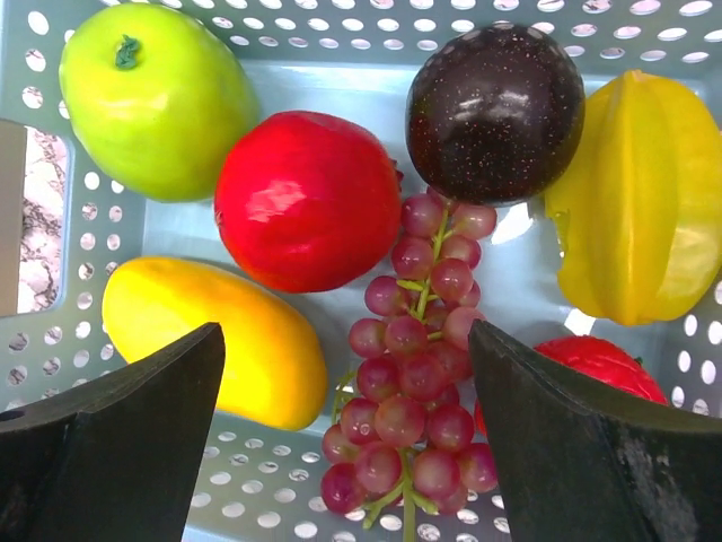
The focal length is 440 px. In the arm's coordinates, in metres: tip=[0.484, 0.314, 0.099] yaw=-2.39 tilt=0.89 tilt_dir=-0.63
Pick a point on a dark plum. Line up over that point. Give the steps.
Dark plum: at (494, 106)
Going straight down, the gripper lands at: (372, 318)
Error right in the image ≈ 0.050 m
Error up in the image ≈ 0.074 m
Image right, in the arm's axes = (cos(yaw), sin(yaw)) = (cos(-2.39), sin(-2.39)) = (-0.731, -0.683)
Image up, in the arm's axes = (-sin(yaw), cos(yaw)) = (0.683, -0.731)
Move = error right × image right + error up × image up = 0.050 × (-0.731, -0.683) + 0.074 × (0.683, -0.731) = (0.014, -0.088) m
Goal = tip + move = (0.484, 0.314) + (0.014, -0.088) = (0.498, 0.226) m
Length of the move = √(0.014² + (-0.088)²) = 0.089 m
Lined up before moving (within 0.02 m)? 0.089 ≥ 0.02, so no
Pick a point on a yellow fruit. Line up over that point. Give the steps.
Yellow fruit: at (159, 298)
Going straight down, the gripper lands at: (372, 318)
Error right in the image ≈ -0.090 m
Error up in the image ≈ 0.010 m
Image right, in the arm's axes = (cos(yaw), sin(yaw)) = (cos(-2.39), sin(-2.39)) = (-0.731, -0.683)
Image up, in the arm's axes = (-sin(yaw), cos(yaw)) = (0.683, -0.731)
Move = error right × image right + error up × image up = -0.090 × (-0.731, -0.683) + 0.010 × (0.683, -0.731) = (0.073, 0.054) m
Goal = tip + move = (0.484, 0.314) + (0.073, 0.054) = (0.557, 0.368) m
Length of the move = √(0.073² + 0.054²) = 0.091 m
Lined up before moving (within 0.02 m)? 0.091 ≥ 0.02, so no
